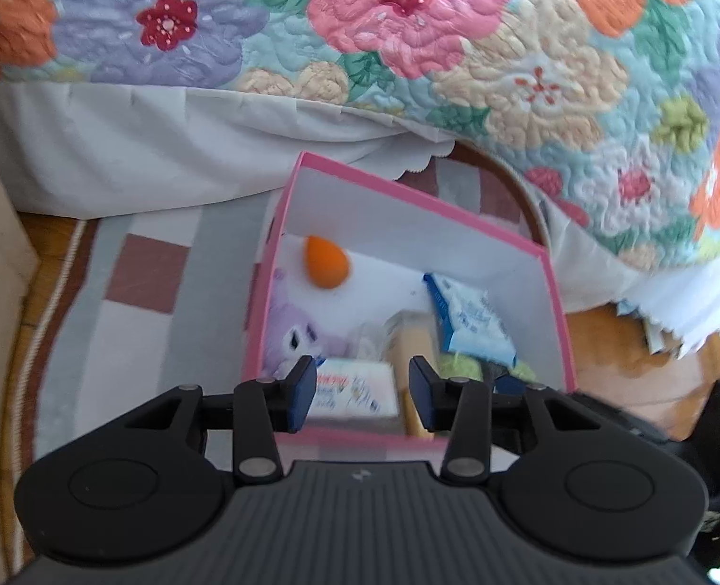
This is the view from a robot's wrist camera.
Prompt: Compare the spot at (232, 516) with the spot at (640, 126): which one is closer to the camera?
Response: spot at (232, 516)

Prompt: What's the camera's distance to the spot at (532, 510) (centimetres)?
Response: 4.7

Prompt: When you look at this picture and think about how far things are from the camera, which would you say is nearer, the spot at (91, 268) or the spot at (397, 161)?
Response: spot at (91, 268)

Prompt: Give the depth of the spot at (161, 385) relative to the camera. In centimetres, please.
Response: 24.4

